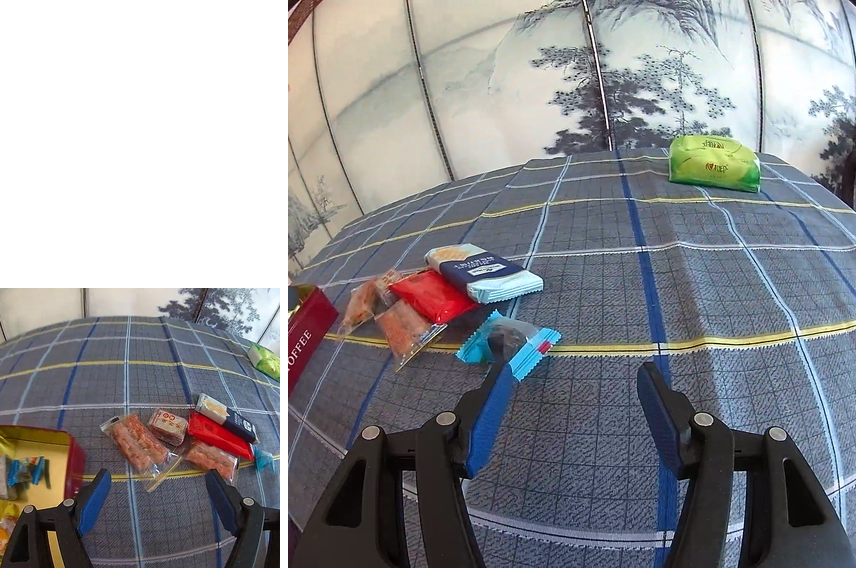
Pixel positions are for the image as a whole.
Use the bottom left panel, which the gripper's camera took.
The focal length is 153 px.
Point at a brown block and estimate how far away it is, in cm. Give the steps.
Location: (167, 426)
Edge pixels: (149, 420), (185, 434)
Span in the image = sqrt((185 - 149)^2 + (434 - 420)^2) = 39 px
True span ≈ 5.0 cm
Distance from the camera = focal length * true span / span in the image = 153 * 5.0 / 39 = 19.6 cm
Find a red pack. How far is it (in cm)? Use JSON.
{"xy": [216, 436], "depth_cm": 19.8}
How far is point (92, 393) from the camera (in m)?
0.229
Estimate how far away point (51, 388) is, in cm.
21.9
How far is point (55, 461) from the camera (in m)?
0.168
